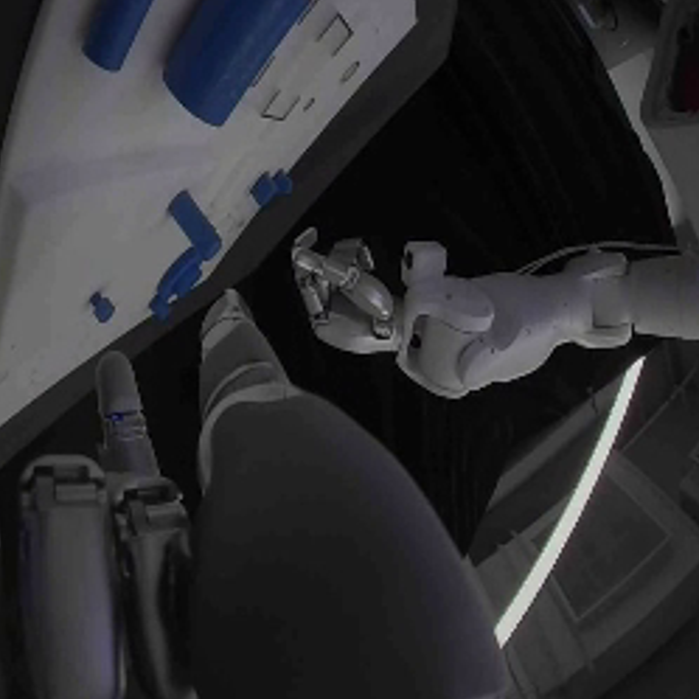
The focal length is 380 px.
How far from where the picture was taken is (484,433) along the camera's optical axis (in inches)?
55.27

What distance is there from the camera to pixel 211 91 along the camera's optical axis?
0.446 ft

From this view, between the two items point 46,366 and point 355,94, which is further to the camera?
point 355,94

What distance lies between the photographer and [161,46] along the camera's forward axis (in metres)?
0.127

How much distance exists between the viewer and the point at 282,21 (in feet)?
0.432

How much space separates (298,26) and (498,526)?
288.9 cm

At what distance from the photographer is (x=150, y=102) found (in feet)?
0.482

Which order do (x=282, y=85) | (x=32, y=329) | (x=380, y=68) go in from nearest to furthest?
(x=32, y=329)
(x=282, y=85)
(x=380, y=68)

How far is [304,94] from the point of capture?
26.9 cm

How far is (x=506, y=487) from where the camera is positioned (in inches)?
109.82

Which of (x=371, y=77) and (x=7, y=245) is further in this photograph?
(x=371, y=77)

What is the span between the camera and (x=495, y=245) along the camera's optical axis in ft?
4.325

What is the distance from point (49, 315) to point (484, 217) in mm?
1354

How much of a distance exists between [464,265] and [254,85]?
117.1 centimetres

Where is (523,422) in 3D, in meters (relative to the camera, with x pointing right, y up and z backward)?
(0.691, -0.198, -1.452)

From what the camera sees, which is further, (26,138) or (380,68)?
(380,68)

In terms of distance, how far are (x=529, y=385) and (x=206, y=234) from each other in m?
1.433

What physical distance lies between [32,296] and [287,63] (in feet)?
0.555

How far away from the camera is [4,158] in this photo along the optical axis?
0.094m

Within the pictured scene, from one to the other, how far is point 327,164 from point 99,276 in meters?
0.490

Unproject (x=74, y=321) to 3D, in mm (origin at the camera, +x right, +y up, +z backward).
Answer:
(-171, 21, -197)

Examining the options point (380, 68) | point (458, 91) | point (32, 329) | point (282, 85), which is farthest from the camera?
point (458, 91)

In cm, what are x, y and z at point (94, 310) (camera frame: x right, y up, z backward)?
(-15.7, 2.6, -20.1)
